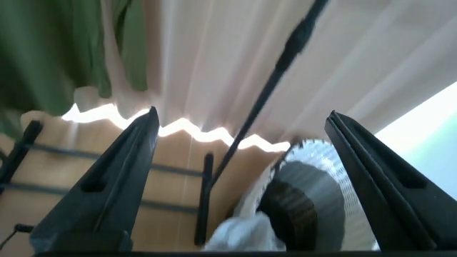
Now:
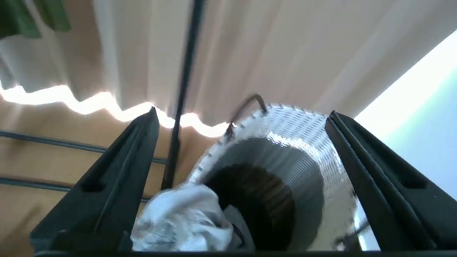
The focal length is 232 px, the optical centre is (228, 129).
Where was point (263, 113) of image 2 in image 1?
[301, 148]
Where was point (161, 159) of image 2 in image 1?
[197, 172]
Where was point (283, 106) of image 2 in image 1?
[315, 141]
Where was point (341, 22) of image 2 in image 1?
[366, 65]
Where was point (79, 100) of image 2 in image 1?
[125, 118]
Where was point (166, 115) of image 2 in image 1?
[200, 130]
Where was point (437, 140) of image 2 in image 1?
[443, 166]
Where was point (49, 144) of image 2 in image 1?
hidden
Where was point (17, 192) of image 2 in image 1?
hidden
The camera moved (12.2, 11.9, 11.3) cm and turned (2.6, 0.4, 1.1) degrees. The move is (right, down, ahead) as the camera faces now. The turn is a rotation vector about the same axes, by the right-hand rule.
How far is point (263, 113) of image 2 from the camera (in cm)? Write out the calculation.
Same point in image 1: (301, 148)
Lens distortion: small
Corrected for the turn = (301, 148) rotated by (-2.6, -0.4, -1.1) degrees = (300, 157)
Shift in y = 157 - 113 = 44 px
Pixels from centre = 157 - 129 = 28 px
Depth = (focal length · move down - pixels from centre · move ahead) / shift = (232 · 11.9 - 28 · 11.3) / 44 = (2760.8 - 316.4) / 44 = 2444.4 / 44 = 55.6 cm
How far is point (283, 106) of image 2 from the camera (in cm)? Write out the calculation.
Same point in image 1: (315, 141)
Lens distortion: small
Corrected for the turn = (315, 141) rotated by (-2.6, -0.4, -1.1) degrees = (314, 150)
Shift in y = 150 - 106 = 44 px
Pixels from centre = 150 - 129 = 21 px
Depth = (focal length · move down - pixels from centre · move ahead) / shift = (232 · 11.9 - 21 · 11.3) / 44 = (2760.8 - 237.3) / 44 = 2523.5 / 44 = 57.4 cm
